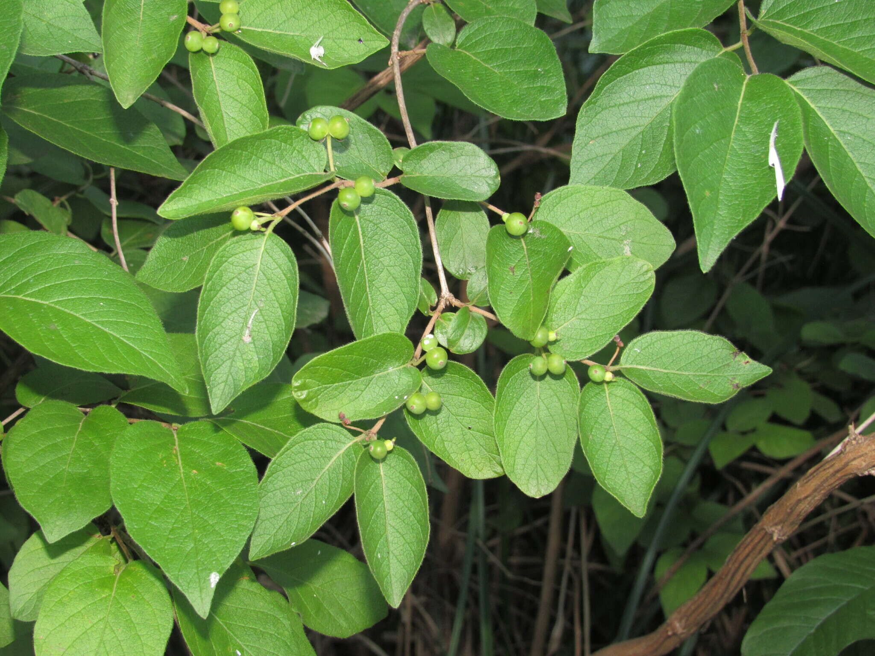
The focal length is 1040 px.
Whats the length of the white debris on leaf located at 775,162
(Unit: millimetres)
I make the white debris on leaf located at 775,162 about 18 millimetres.
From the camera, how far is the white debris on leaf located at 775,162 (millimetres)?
Somewhere near 243 millimetres.
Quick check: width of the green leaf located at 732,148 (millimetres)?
My estimate is 29 millimetres.
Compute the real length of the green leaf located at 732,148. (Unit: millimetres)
Approximately 48 millimetres.
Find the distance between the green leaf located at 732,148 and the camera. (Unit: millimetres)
The green leaf located at 732,148 sits about 244 millimetres away.
